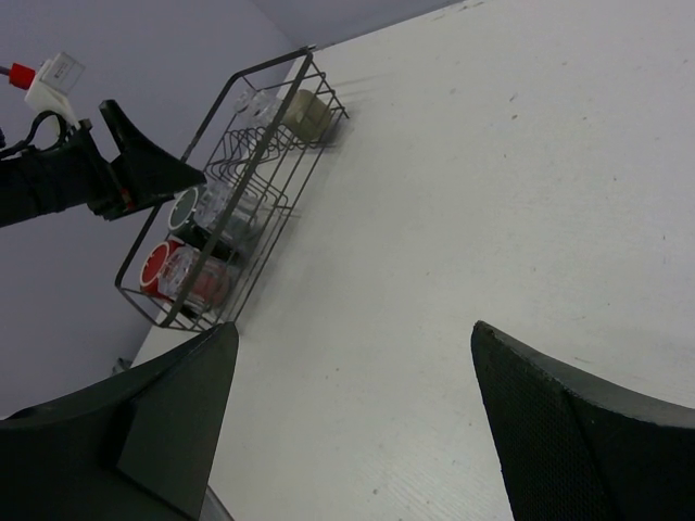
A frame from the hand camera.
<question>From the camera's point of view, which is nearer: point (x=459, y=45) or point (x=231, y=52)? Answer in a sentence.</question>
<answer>It's point (x=459, y=45).</answer>
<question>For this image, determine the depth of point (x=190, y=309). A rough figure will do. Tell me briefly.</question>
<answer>Looks like 610 mm.</answer>
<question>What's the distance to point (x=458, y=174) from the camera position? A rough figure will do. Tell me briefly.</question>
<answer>Around 442 mm.</answer>
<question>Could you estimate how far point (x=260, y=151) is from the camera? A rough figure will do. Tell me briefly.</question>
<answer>Around 518 mm.</answer>
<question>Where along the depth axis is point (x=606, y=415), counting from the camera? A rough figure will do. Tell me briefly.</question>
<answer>About 72 mm from the camera.</answer>
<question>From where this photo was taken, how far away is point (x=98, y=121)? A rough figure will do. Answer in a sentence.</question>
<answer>That's 710 mm.</answer>
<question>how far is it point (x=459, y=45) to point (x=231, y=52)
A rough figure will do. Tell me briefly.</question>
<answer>Best guess: 503 mm.</answer>
